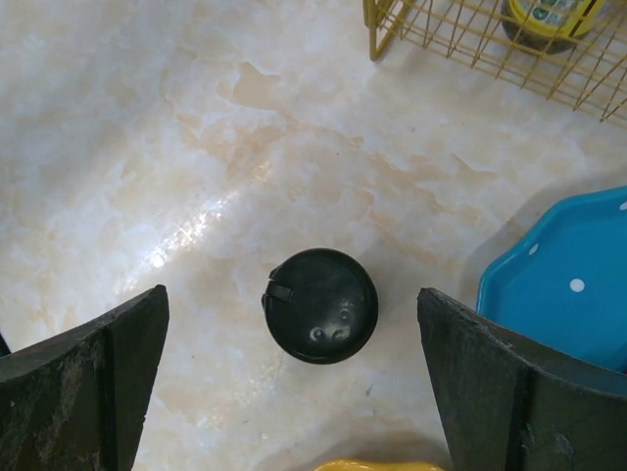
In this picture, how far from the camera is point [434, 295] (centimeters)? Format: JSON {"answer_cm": 13.4}
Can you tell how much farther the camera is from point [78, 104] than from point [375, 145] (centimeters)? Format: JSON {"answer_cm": 4.1}
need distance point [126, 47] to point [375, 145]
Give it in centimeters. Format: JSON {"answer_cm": 19.6}
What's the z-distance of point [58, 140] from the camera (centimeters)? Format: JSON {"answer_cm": 30.1}
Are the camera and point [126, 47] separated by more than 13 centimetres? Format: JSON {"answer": true}
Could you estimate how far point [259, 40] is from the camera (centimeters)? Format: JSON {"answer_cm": 28.6}
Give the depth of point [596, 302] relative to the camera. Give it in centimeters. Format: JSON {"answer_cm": 21.9}
